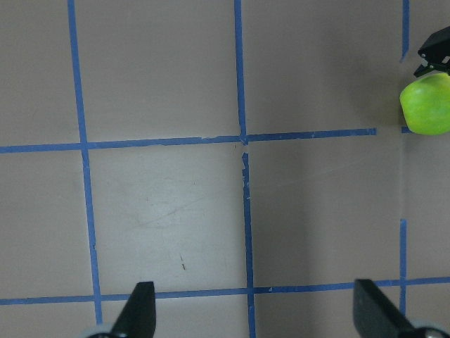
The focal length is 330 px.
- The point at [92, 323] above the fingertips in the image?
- no
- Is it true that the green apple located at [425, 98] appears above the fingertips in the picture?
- yes
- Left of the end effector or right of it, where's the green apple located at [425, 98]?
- right
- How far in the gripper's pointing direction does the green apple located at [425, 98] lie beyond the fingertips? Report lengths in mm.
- 289 millimeters
